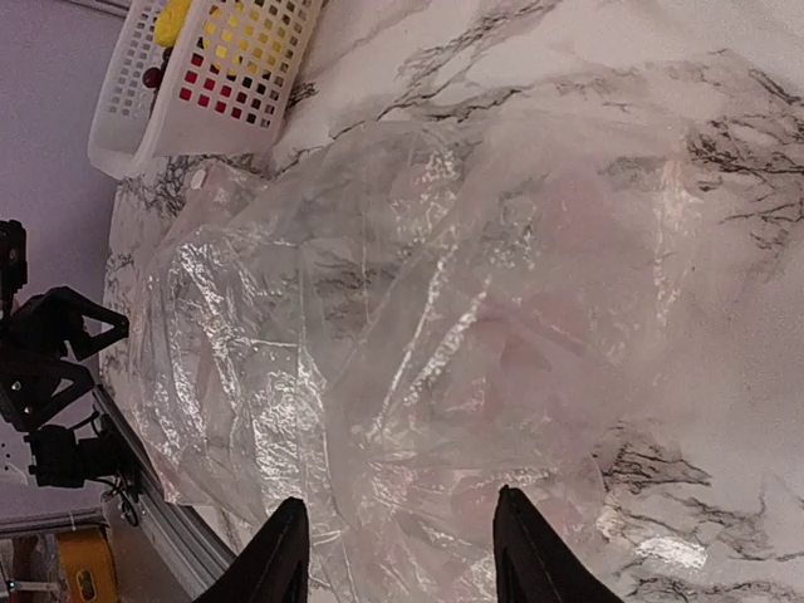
the basket located at x=235, y=59 distance from fingertips - 10.1 inches
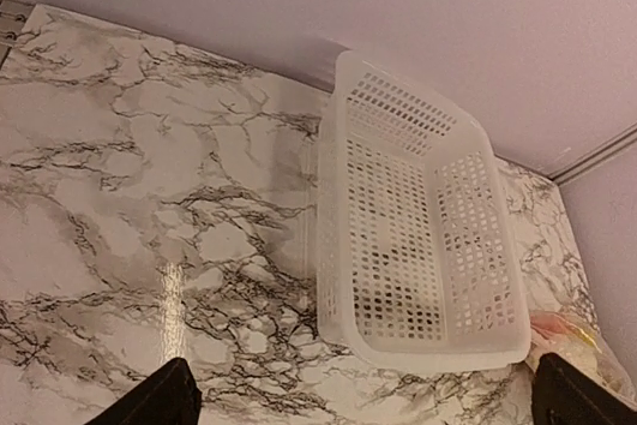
the basket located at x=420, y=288 distance from fingertips - 16.4 inches
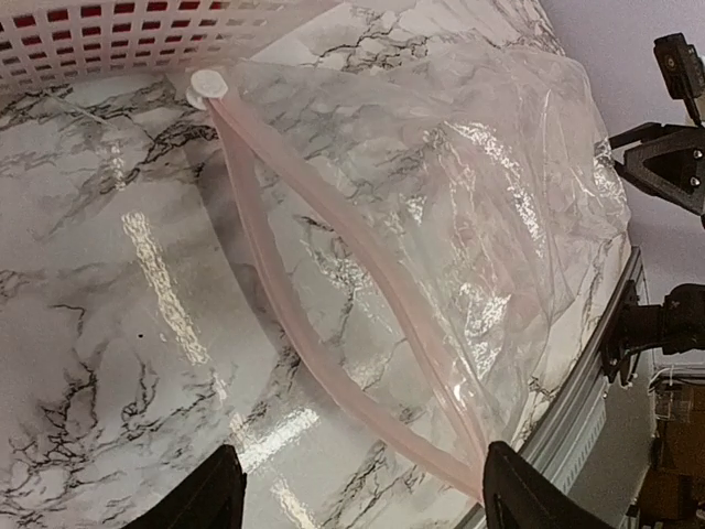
the basket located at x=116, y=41 distance from fingertips - 6.4 inches
